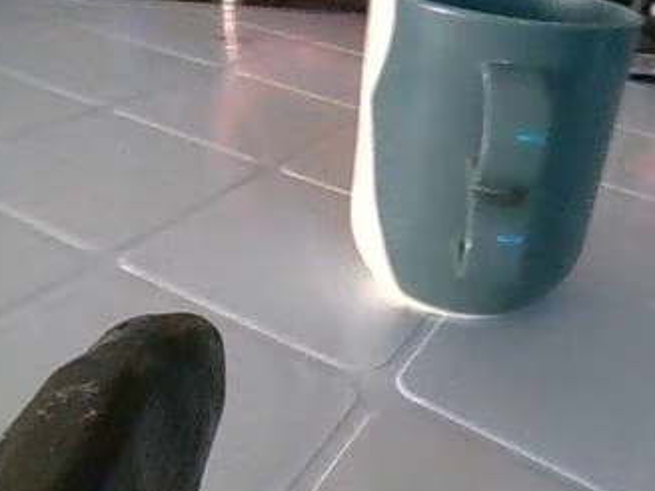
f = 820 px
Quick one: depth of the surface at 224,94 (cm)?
44.8

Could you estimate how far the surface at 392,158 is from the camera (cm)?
21.7

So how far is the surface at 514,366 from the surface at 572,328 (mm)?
33

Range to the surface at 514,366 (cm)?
23.3

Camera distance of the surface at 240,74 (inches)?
19.0

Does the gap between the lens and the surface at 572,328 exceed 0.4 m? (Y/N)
N.

